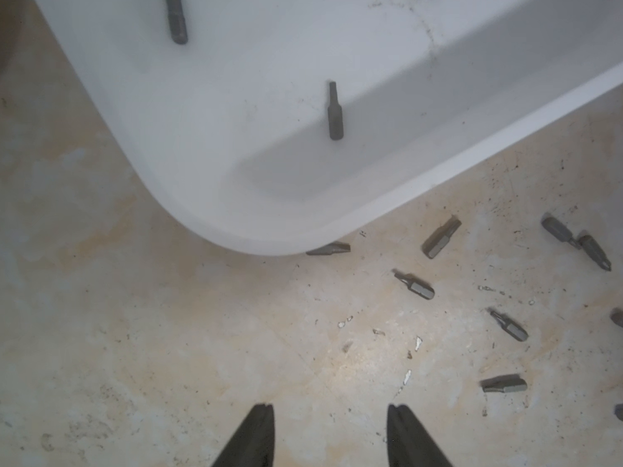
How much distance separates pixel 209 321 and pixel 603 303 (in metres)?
0.229

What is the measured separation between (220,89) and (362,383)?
0.568 ft

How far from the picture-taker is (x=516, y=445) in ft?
0.550

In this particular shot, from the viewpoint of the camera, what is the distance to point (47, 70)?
0.151 meters

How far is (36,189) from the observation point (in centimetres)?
15.9

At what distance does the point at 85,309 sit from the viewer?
0.167 m

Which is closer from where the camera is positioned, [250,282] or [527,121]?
[527,121]

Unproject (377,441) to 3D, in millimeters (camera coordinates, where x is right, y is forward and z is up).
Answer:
(41, 170, -123)

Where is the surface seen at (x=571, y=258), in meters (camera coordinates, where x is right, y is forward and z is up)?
(0.146, 0.153, -0.013)

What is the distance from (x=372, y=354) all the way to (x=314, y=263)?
0.062 meters

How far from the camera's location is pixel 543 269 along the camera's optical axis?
0.507ft

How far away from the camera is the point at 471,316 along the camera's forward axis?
15.9 centimetres

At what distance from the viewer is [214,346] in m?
0.167

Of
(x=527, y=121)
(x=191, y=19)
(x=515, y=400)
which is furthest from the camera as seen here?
(x=515, y=400)

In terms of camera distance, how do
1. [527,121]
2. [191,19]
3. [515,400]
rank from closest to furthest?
[527,121], [191,19], [515,400]

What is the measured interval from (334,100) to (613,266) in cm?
17.8

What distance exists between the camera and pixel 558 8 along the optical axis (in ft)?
0.452

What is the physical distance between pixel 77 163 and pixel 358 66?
15.6cm

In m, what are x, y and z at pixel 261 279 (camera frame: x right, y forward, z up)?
(-0.029, 0.161, -0.026)

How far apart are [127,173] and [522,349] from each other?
24.5 cm

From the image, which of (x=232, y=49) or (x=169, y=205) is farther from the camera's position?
(x=232, y=49)

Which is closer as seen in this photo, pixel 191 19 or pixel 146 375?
pixel 191 19

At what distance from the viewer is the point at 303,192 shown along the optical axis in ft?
0.501
